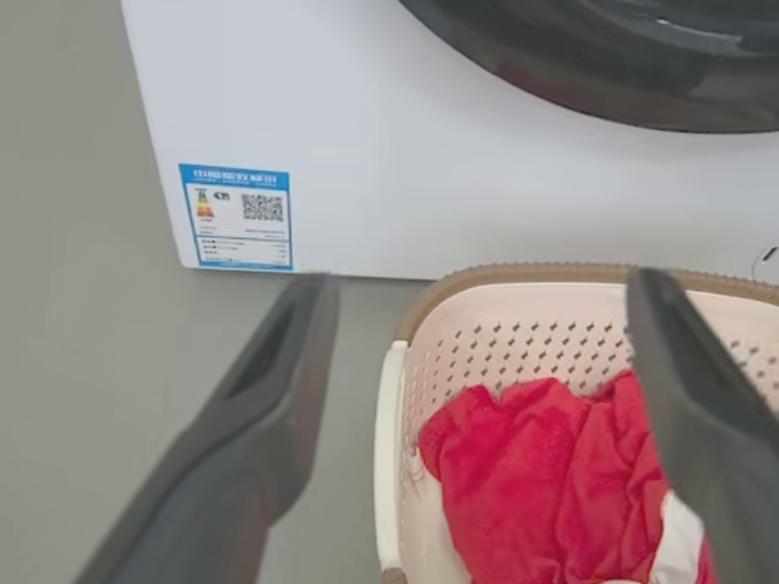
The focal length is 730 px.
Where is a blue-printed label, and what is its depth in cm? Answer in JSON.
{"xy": [234, 196], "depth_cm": 47.6}
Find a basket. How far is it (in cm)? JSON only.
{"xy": [512, 323], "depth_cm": 44.8}
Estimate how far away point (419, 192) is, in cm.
47.3
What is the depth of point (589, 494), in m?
0.436
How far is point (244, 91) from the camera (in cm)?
40.8
